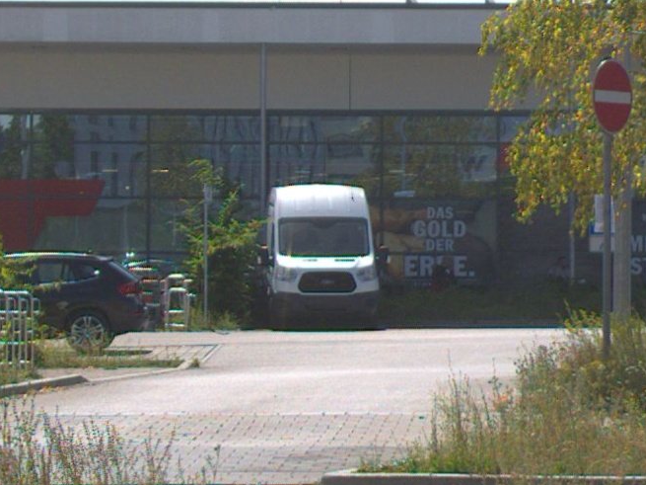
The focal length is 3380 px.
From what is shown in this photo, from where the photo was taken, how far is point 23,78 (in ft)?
243

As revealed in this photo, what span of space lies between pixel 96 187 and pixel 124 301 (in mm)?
21464

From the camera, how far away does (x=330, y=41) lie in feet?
234

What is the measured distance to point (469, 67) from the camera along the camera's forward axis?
74024 mm

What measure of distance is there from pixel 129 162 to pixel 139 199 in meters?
0.81

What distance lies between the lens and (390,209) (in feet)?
208

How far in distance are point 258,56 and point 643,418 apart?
52.2 meters

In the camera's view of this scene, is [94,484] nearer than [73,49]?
Yes

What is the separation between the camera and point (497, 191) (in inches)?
2915

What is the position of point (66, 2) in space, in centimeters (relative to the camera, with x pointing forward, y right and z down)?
(6955, -527, -490)

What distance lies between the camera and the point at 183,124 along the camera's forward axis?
7405 centimetres

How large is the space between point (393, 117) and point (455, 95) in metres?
1.43

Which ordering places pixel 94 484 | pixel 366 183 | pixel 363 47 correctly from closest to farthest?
1. pixel 94 484
2. pixel 366 183
3. pixel 363 47

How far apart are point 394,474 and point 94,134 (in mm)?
54172

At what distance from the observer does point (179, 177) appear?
2916 inches

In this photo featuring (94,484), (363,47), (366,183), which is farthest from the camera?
(363,47)

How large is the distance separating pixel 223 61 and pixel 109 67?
250 centimetres

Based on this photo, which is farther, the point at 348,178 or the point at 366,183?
the point at 348,178

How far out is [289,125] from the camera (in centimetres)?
7409

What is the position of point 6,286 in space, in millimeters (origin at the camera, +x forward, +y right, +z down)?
(42830, -3998, 551)

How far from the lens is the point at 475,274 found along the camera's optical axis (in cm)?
7255

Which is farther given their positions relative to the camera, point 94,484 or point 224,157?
point 224,157

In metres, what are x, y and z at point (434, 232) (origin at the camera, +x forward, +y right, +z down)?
(74.09, 2.44, -0.22)
